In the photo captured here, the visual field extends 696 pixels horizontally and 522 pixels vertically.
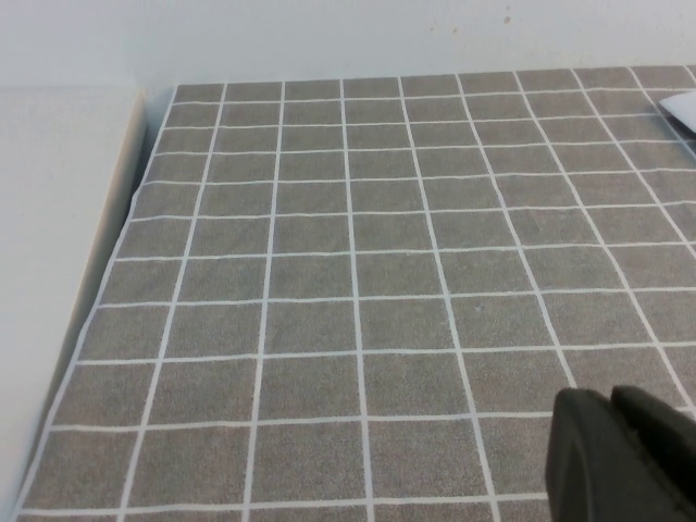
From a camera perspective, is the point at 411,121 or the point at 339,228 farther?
the point at 411,121

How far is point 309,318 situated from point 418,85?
31.9 cm

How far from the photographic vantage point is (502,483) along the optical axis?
0.921ft

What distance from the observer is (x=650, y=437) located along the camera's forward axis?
92 millimetres

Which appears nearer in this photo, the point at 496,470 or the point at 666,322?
the point at 496,470

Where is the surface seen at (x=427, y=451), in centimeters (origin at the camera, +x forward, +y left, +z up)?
(29.3, -3.7, -8.1)

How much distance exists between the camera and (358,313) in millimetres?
363

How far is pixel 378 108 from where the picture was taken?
1.853 ft

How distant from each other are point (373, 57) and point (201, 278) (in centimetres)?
31.2

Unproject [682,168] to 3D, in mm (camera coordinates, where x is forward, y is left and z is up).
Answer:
(481, -245, 74)

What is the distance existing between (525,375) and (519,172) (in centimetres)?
19.9

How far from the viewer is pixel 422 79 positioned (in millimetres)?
606

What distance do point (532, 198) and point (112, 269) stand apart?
27.8 centimetres

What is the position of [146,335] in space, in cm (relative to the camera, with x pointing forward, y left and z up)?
(35.1, 10.5, -3.5)

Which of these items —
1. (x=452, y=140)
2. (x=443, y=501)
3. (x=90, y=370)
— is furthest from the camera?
(x=452, y=140)

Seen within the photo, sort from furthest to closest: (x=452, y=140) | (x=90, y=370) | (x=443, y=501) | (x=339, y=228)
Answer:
(x=452, y=140) > (x=339, y=228) > (x=90, y=370) > (x=443, y=501)

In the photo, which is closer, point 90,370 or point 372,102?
point 90,370

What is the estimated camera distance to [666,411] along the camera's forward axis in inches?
3.93

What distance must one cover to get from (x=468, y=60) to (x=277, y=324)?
368 mm

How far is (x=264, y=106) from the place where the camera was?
0.570 metres

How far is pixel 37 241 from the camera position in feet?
1.393

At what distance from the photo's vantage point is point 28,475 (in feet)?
0.945

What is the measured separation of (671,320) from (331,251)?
19.5 centimetres
